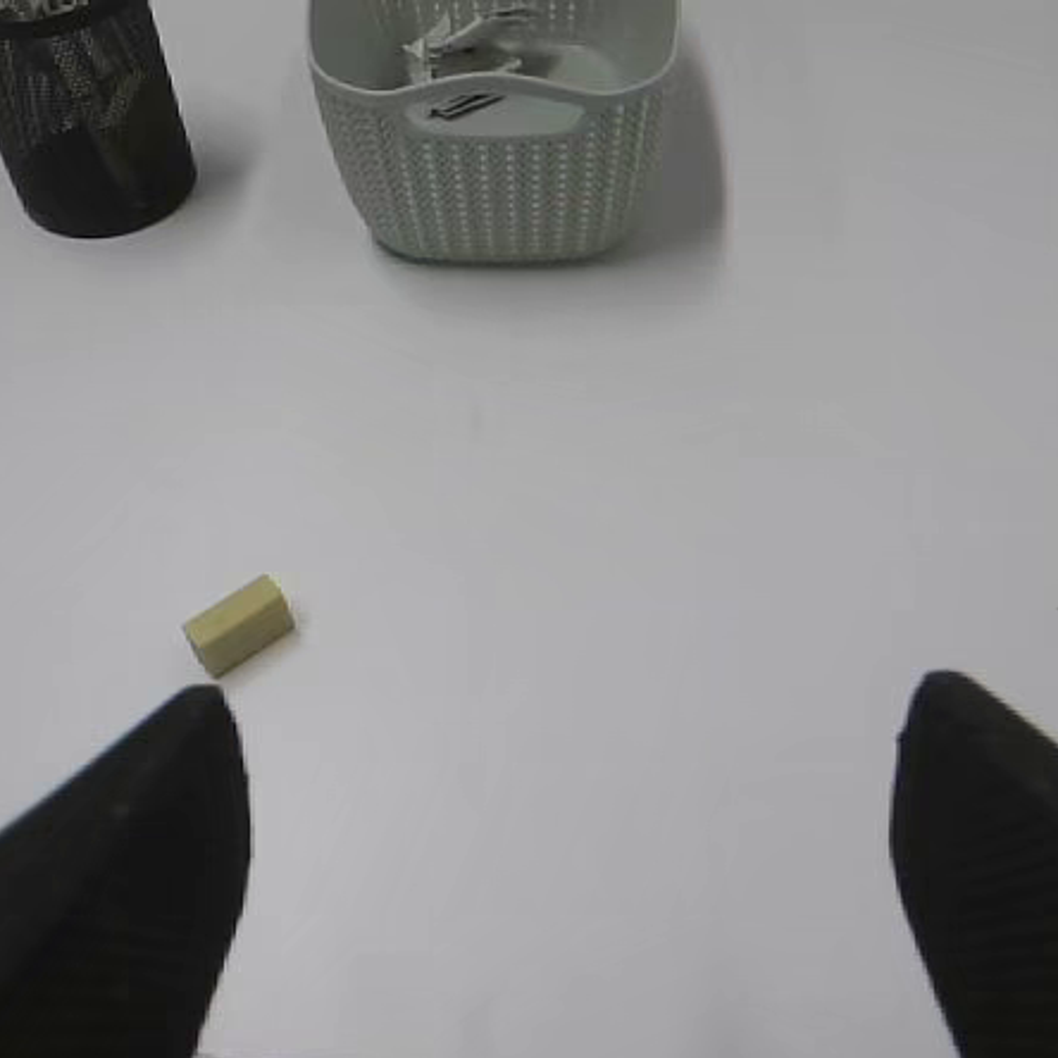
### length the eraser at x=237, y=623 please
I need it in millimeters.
Around 31 mm long.

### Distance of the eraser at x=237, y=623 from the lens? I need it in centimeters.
Close to 36.4 cm.

